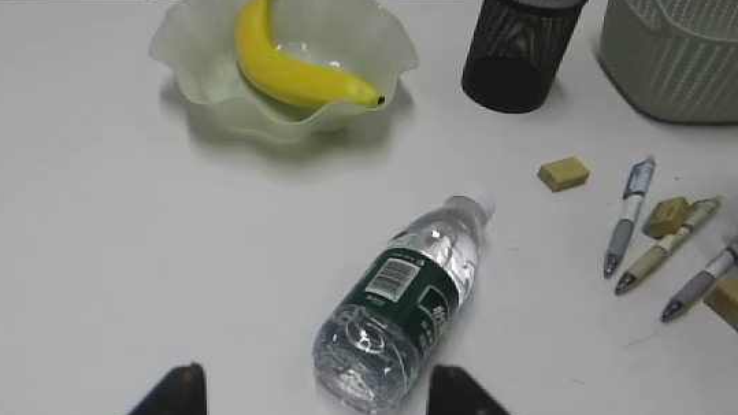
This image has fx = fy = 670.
Would a line sliding down from the top of the photo reach the curved yellow banana before the bottle located at <374, 345>?
Answer:
Yes
If you convert top-origin pixel y to y-up coordinates using y' = height - y, which has the larger y', the curved yellow banana or the bottle located at <374, 345>?
Answer:
The curved yellow banana
